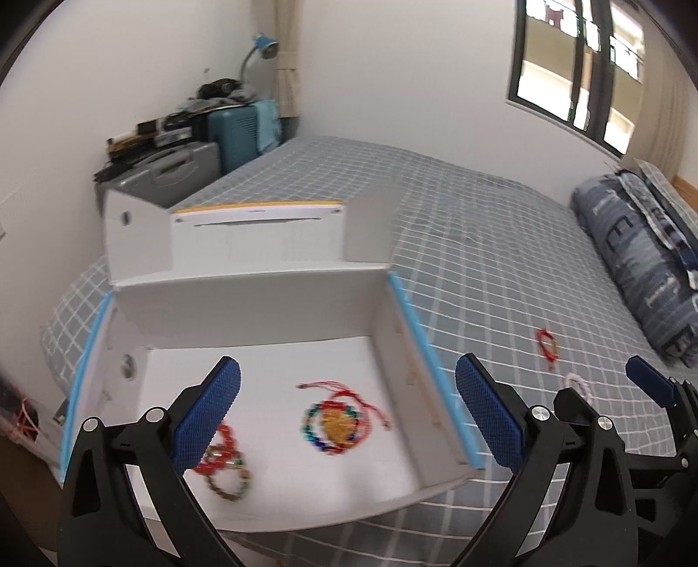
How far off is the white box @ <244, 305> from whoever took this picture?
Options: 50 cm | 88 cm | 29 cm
29 cm
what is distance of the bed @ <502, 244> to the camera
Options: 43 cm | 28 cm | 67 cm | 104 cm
67 cm
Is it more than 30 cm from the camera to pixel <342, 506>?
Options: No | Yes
No
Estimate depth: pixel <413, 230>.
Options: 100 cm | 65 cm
65 cm
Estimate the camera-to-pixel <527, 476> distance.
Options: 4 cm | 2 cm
4 cm
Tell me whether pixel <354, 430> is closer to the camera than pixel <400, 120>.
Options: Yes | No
Yes
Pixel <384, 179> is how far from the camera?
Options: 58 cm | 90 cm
90 cm
